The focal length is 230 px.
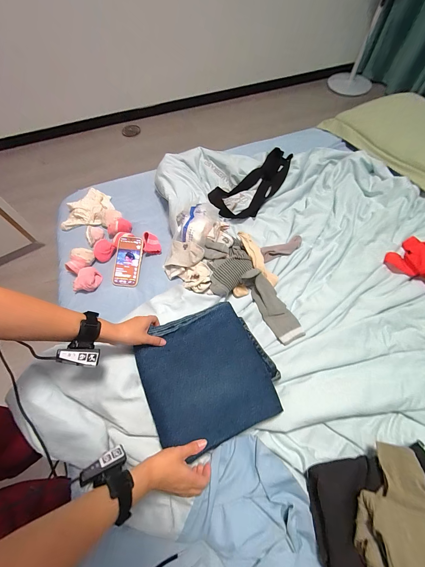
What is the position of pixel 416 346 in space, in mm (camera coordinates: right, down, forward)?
(535, 164, 615)

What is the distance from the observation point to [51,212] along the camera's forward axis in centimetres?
145.1

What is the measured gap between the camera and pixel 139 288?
2.375 feet

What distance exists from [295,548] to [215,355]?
36.5 cm

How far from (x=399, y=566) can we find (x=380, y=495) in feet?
0.279

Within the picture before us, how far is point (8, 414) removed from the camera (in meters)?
0.548

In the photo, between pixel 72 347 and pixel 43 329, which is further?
pixel 72 347

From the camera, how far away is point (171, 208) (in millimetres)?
743

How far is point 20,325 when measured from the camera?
36.7 cm

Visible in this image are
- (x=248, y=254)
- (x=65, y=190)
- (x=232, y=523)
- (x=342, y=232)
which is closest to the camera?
(x=232, y=523)

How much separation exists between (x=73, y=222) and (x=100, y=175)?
103.3cm

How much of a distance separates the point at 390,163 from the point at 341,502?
1.054 meters

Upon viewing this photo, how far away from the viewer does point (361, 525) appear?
0.401 meters

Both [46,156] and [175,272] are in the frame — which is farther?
[46,156]

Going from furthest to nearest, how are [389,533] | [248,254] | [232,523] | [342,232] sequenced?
[342,232]
[248,254]
[232,523]
[389,533]

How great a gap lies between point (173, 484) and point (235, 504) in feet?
0.493

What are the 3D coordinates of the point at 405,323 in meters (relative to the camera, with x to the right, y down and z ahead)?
(0.525, 0.109, 0.638)

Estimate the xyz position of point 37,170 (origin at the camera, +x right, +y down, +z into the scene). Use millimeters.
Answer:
(-1165, -749, 1562)

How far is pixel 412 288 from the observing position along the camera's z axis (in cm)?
68.7

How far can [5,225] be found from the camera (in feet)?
4.068

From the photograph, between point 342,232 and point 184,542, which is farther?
point 342,232

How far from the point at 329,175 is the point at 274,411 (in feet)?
2.790

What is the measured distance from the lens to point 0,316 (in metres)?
0.348
